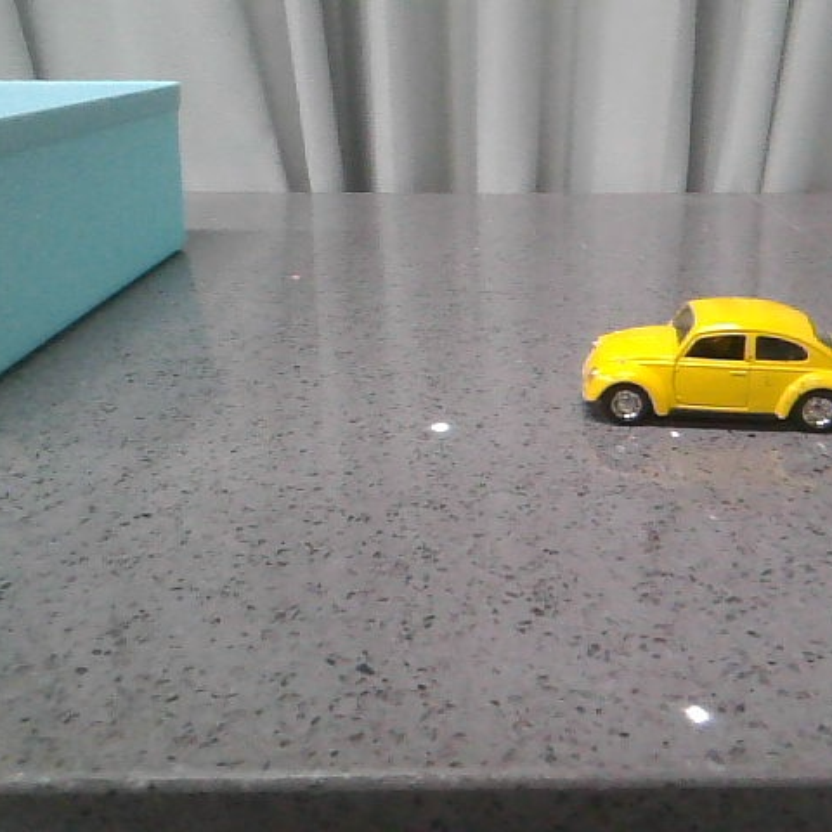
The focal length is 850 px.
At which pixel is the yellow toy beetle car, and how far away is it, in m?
(767, 357), 0.304 m
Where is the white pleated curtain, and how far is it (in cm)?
(281, 96), 79.1 cm
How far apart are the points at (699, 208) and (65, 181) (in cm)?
55.3
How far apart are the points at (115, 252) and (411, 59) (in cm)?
38.0
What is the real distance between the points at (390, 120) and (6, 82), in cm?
31.3
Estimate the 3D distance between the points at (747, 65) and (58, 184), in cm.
55.2
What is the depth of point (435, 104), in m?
0.796
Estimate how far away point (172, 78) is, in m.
0.709
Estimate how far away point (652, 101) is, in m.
0.722
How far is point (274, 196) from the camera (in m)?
0.752
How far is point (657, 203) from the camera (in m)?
0.750
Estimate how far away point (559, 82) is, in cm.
79.7
